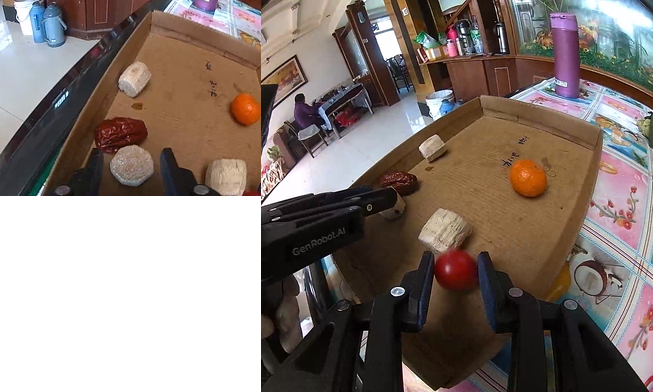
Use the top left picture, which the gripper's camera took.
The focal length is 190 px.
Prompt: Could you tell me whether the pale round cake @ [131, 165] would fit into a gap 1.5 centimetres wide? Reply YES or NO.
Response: NO

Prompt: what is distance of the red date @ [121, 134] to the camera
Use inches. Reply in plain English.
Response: The range from the camera to the red date @ [121, 134] is 5.8 inches.

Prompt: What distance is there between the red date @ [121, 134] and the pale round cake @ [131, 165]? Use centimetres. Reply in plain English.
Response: The 3D distance between the red date @ [121, 134] and the pale round cake @ [131, 165] comes to 2.7 centimetres.

